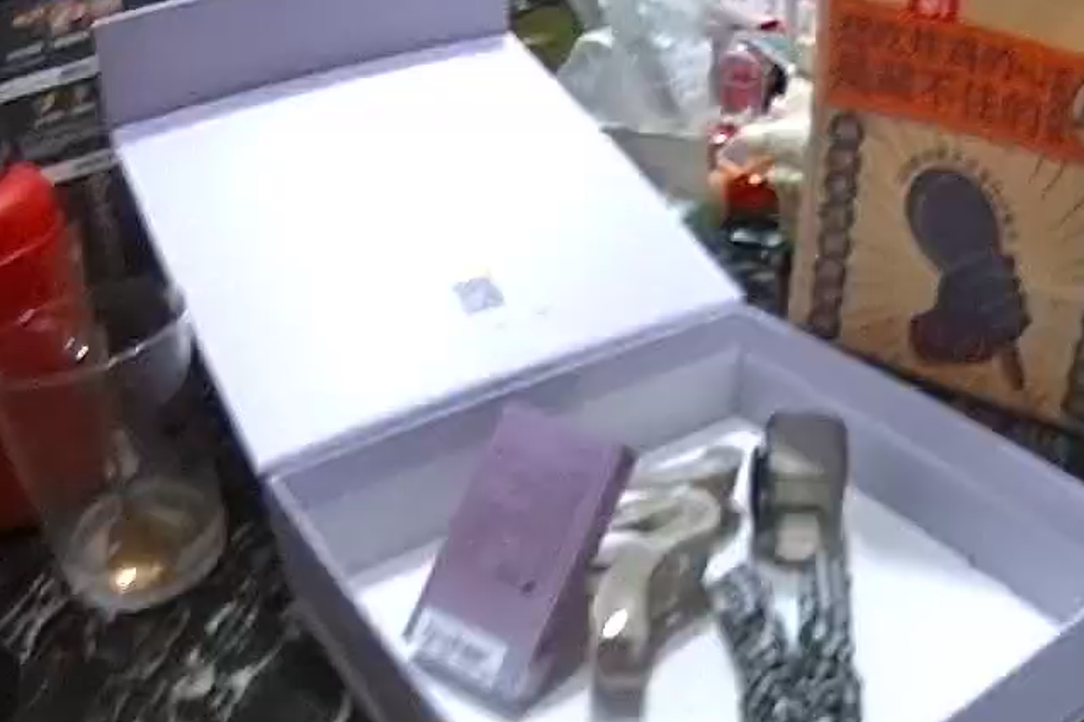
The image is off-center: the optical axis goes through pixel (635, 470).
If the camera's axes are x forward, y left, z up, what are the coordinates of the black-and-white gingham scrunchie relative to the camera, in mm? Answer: (304, -55, -64)
